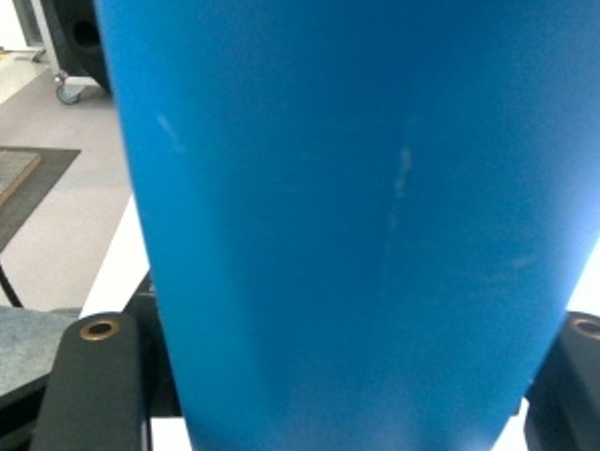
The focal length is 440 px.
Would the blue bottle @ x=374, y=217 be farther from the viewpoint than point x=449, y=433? No.
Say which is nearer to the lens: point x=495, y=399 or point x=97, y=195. Point x=495, y=399.
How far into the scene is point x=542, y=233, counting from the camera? About 48mm.
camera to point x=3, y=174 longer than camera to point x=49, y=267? Yes.
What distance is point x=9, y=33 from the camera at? About 2540mm.
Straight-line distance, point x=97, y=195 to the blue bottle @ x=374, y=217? About 1567mm.
